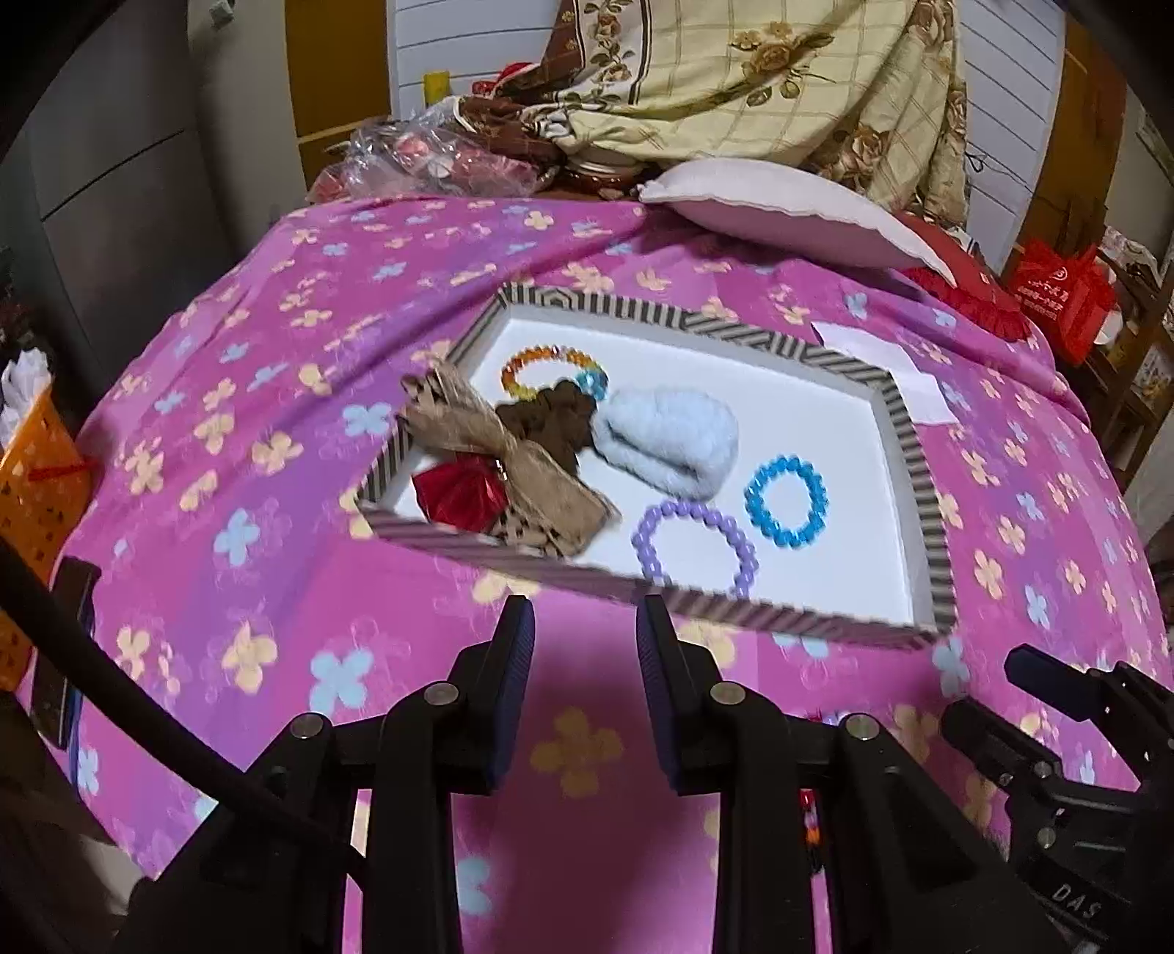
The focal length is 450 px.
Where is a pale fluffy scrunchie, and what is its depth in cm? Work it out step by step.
Position in the image: (674, 439)
Edge pixels: (605, 401), (732, 467)
Apparent size = sqrt((732 - 605)**2 + (467 - 401)**2) = 143 px
Actual size ~ 8.2 cm
Distance = focal length * actual size / apparent size = 450 * 8.2 / 143 = 25.8 cm
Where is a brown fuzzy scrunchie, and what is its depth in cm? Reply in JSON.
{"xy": [556, 419], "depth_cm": 25.8}
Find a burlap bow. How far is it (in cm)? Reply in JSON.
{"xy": [446, 415], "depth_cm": 21.7}
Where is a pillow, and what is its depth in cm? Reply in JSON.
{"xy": [752, 200], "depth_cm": 39.0}
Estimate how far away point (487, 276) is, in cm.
37.5
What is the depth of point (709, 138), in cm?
63.4
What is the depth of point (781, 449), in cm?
29.0
